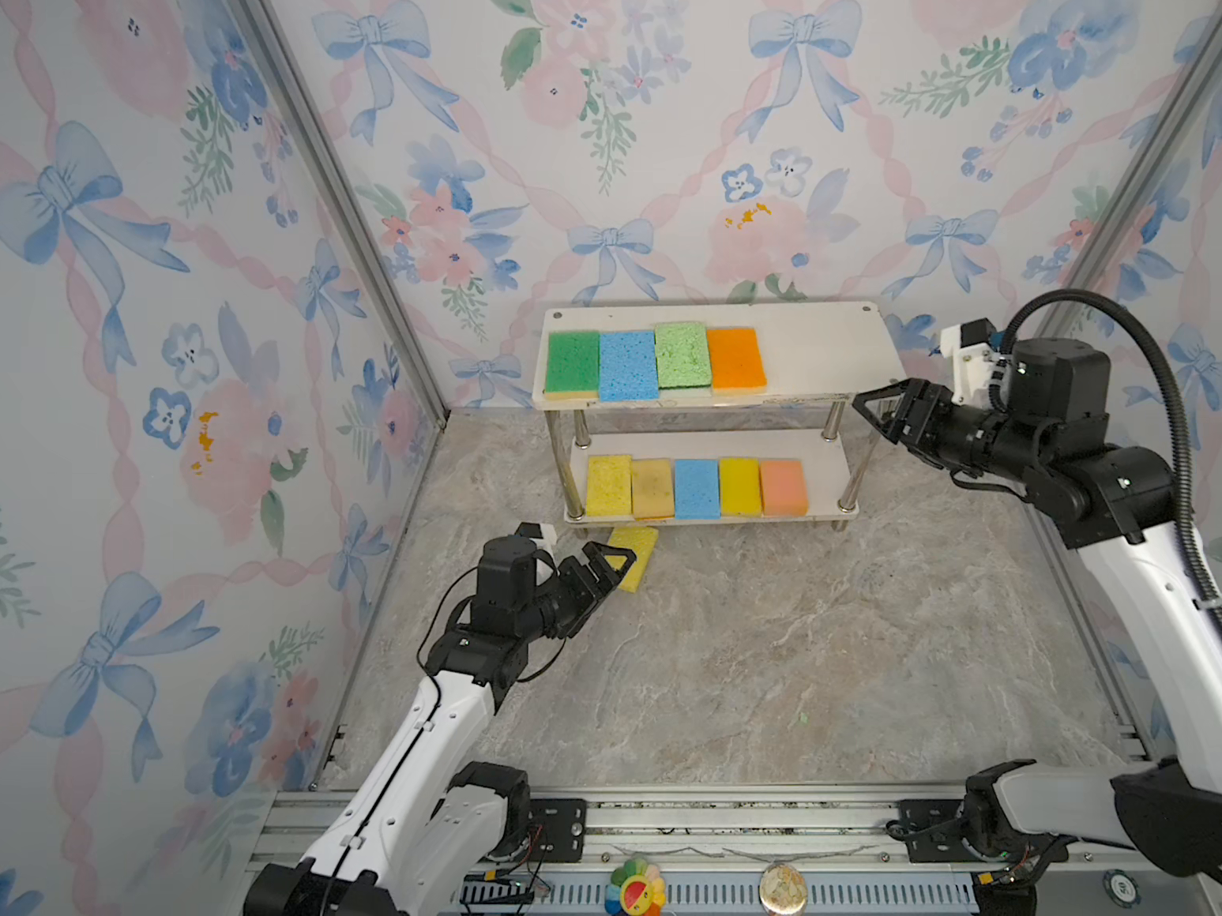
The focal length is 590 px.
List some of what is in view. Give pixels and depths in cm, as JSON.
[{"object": "blue sponge by shelf", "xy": [629, 365], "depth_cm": 78.2}, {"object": "orange sponge", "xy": [737, 366], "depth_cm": 77.8}, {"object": "blue sponge", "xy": [697, 482], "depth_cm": 101.9}, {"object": "salmon pink sponge", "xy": [783, 482], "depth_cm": 101.2}, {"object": "pale yellow worn sponge", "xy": [653, 495], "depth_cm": 99.2}, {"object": "yellow sponge front", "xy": [740, 491], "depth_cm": 100.1}]
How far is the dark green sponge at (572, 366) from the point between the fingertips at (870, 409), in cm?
37.9
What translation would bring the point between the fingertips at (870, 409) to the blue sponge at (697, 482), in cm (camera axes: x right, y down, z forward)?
-19.0, 8.7, 35.5
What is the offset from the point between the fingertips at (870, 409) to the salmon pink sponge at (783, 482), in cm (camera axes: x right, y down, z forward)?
-4.1, 8.9, 34.8
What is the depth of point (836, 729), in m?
0.84
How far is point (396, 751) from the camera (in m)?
0.49
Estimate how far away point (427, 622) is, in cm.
93.7
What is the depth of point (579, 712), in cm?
85.2
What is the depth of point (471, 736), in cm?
53.6
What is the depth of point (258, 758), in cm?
74.7
